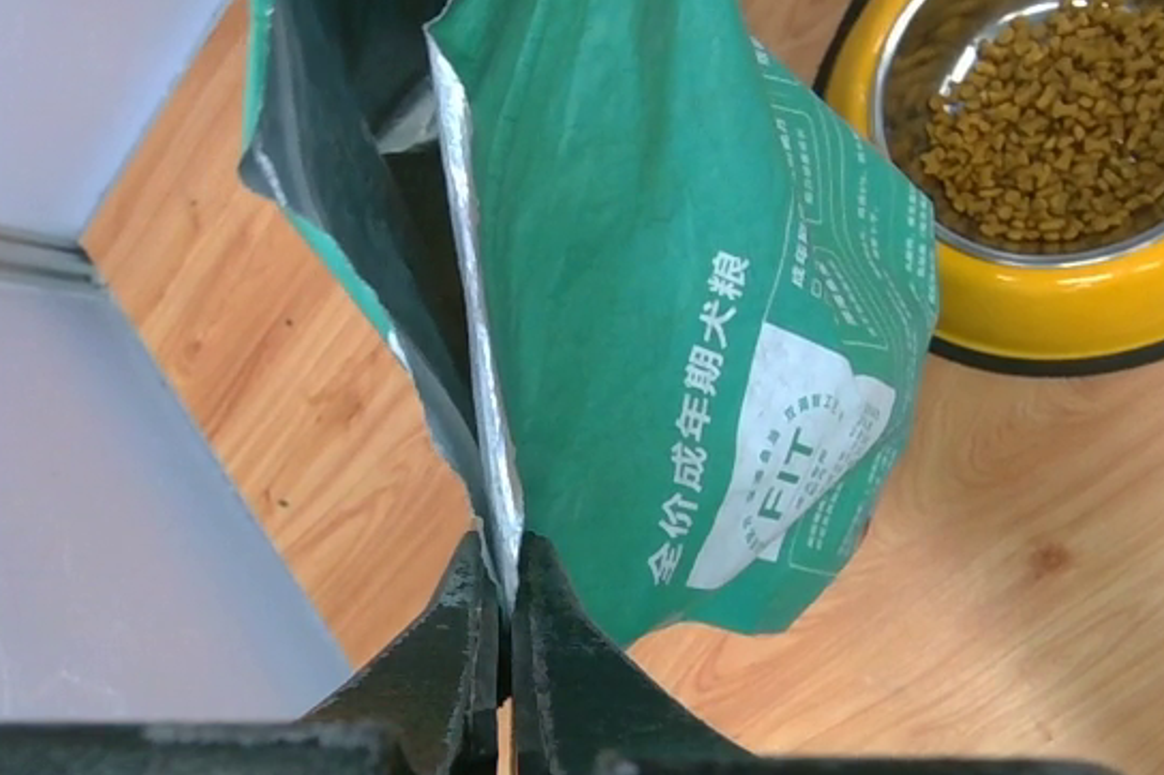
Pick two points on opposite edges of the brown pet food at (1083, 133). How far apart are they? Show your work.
Physical size ≈ 9.3 cm
Opposite edges: (1005, 29), (1140, 209)
Size in the image = sqrt((1140 - 1005)^2 + (209 - 29)^2) = 225 px
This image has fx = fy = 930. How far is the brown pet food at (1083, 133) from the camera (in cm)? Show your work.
Distance from the camera = focal length * physical size / size in the image = 930 * 9.3 / 225 = 38.4 cm
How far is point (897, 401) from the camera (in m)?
0.22
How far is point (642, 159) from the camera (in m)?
0.16
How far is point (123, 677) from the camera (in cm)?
51.4
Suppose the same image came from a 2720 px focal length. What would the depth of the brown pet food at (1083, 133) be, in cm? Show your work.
Distance from the camera = focal length * physical size / size in the image = 2720 * 9.3 / 225 = 112.4 cm
